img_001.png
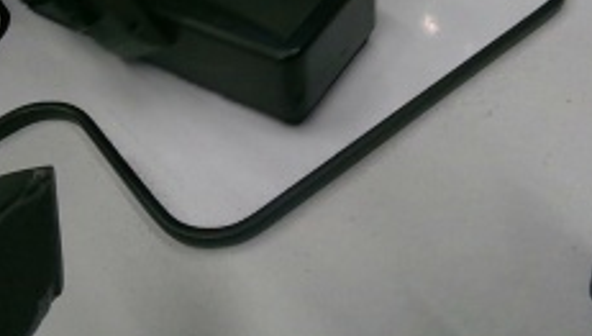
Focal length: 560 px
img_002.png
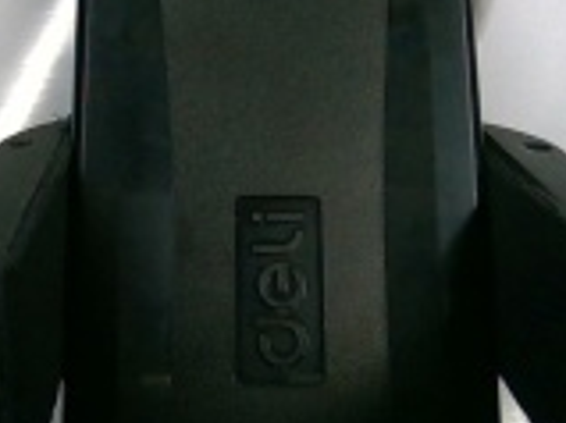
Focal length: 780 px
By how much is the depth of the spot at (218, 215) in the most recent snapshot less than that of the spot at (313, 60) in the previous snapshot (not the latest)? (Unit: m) 0.068 m
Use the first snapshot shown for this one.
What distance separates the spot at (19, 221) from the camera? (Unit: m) 0.072 m
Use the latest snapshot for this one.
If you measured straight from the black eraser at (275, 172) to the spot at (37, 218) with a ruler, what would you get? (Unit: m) 0.025 m
